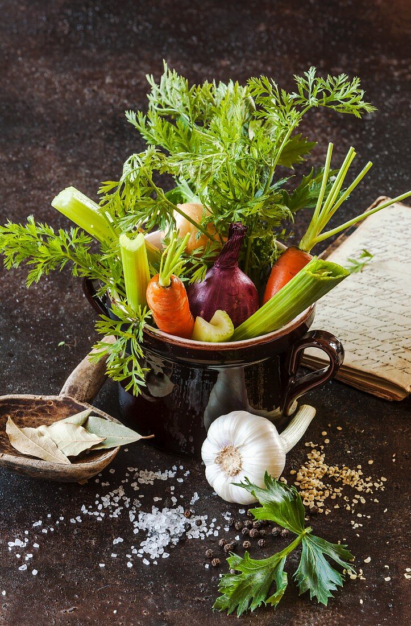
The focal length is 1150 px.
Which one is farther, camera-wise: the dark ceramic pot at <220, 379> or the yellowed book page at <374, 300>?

the yellowed book page

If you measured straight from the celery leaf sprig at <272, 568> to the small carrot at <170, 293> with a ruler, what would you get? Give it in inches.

8.1 inches

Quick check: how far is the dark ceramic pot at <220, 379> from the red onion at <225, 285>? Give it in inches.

2.8 inches

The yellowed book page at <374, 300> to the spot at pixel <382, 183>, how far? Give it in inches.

9.3 inches

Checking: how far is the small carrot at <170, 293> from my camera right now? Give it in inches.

31.3 inches

